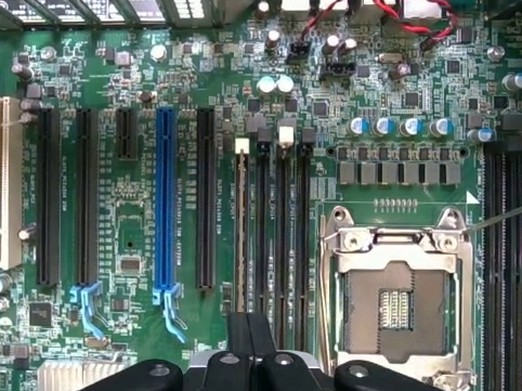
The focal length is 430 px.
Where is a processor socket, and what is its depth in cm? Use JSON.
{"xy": [403, 285], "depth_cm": 21.2}
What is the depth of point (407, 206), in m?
0.215
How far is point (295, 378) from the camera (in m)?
0.089
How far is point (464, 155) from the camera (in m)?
0.215
